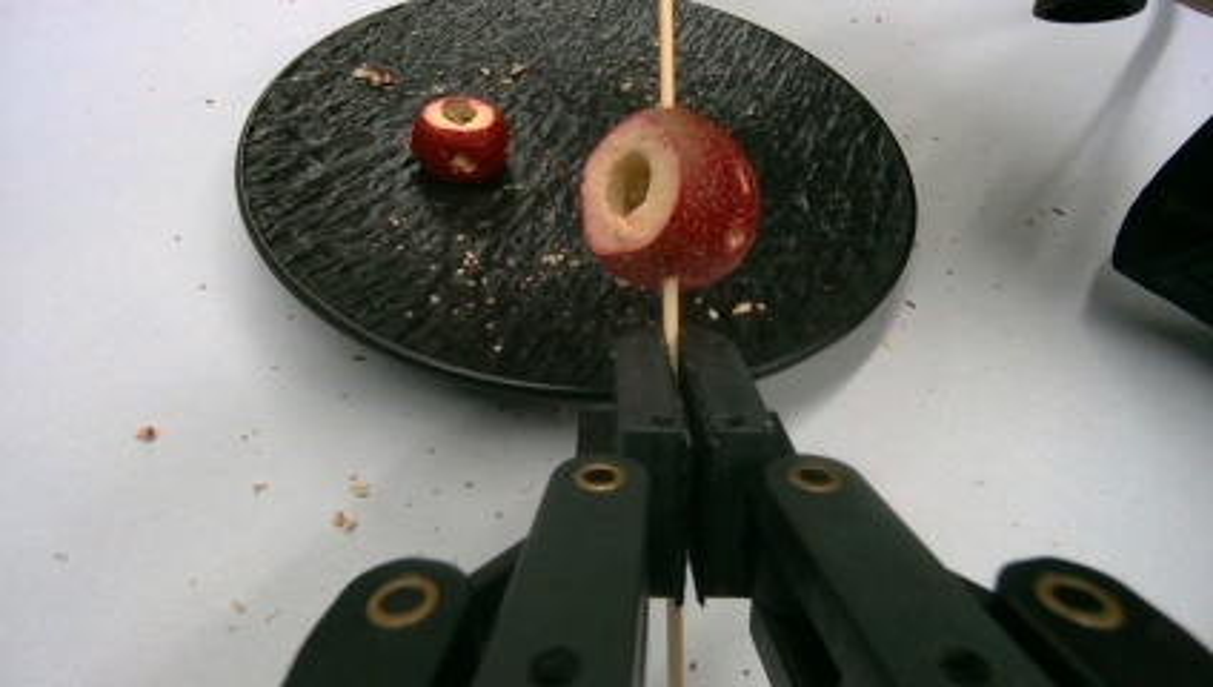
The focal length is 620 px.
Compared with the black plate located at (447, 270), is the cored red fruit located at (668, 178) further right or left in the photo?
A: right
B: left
A
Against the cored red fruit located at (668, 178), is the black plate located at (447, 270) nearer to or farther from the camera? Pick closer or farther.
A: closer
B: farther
B
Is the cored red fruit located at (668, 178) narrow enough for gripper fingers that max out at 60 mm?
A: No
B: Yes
B
